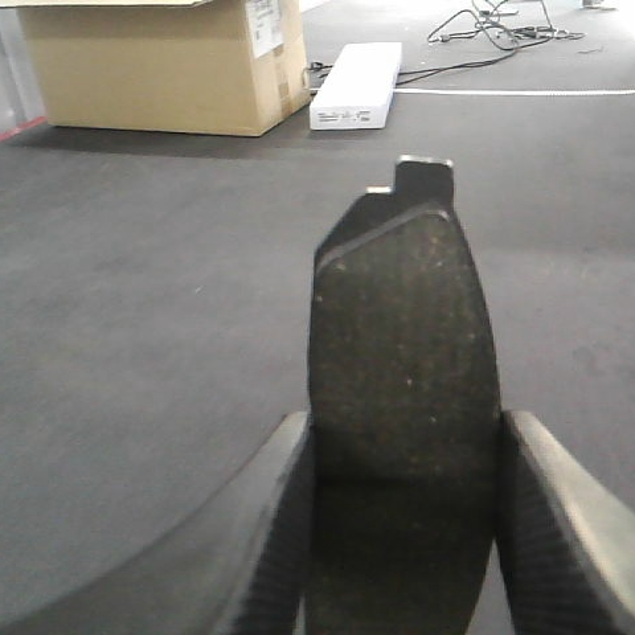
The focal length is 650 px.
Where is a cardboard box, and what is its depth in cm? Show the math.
Pixel: (214, 66)
Edges: (35, 68), (303, 68)
Apparent span = 303 - 35 = 268 px
Actual span ~ 49.5 cm
Distance = focal length * actual span / apparent span = 650 * 49.5 / 268 = 120.1 cm
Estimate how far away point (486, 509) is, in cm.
12.7
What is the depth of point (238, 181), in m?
1.00
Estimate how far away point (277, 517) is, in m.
0.09
